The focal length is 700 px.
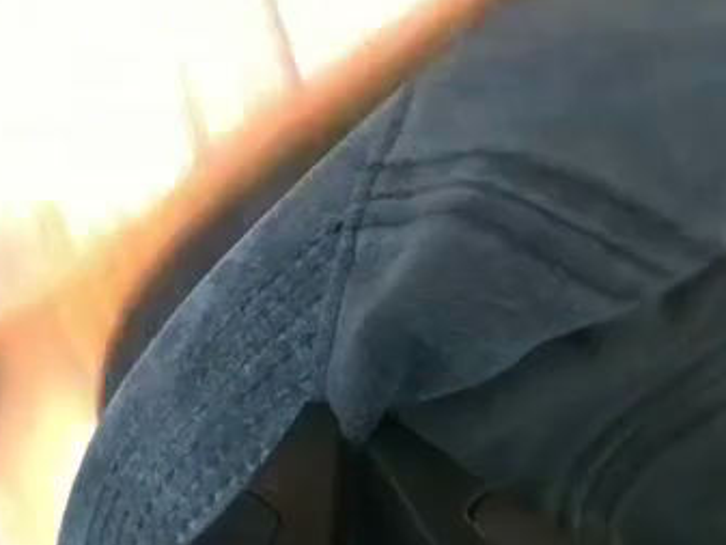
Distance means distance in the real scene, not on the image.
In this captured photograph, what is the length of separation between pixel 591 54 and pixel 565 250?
32 mm

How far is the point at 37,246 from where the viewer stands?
0.23 meters

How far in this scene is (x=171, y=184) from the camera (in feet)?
0.69

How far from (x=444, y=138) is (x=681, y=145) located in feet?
0.12

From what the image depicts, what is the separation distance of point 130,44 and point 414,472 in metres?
0.16

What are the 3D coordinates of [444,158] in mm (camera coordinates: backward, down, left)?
(-112, -18, -12)

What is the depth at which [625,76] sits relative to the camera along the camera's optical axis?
4.58 inches

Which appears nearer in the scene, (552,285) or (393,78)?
(552,285)

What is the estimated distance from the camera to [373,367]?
10.1cm

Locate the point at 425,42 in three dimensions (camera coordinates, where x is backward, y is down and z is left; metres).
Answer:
(-0.175, -0.056, -0.014)

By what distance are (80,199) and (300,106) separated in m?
0.08

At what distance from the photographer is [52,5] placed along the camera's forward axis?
0.20 meters

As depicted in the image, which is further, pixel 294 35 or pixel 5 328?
pixel 5 328

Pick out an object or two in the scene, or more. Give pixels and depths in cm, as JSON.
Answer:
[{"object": "dark cap", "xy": [494, 294], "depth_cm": 10.8}]

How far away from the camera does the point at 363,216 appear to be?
0.371ft

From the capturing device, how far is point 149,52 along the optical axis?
0.20 m

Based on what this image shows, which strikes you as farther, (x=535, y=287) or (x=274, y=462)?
(x=535, y=287)

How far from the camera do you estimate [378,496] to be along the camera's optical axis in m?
0.08
